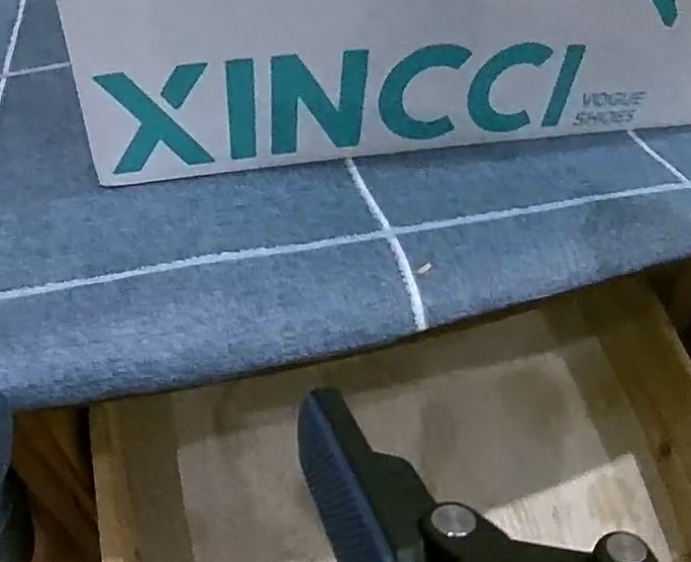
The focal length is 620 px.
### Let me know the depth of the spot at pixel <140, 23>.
14.7 centimeters

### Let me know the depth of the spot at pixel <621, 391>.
42.6 centimeters

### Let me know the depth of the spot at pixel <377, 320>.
16.2 centimeters

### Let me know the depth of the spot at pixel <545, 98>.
20.9 centimeters

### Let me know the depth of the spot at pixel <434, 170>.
20.5 centimeters

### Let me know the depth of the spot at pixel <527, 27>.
18.2 centimeters

